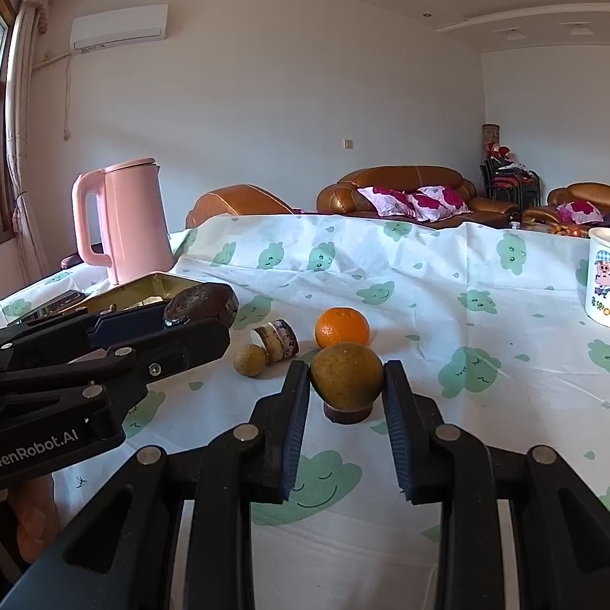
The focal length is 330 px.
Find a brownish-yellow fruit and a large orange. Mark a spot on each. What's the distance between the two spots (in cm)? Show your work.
Brownish-yellow fruit: pixel (346, 369), depth ≈ 10.9 cm
Large orange: pixel (340, 324), depth ≈ 26.7 cm
Gap across the image ≈ 0.4 cm
Depth gap = 26.7 - 10.9 = 15.8 cm
Distance = sqrt(gap across the image^2 + depth gap^2) = sqrt(0.4^2 + 15.8^2) = 15.8 cm
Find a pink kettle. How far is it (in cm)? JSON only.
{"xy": [131, 216], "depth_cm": 46.8}
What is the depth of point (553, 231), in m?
1.898
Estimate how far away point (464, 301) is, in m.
0.361
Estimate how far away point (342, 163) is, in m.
2.984
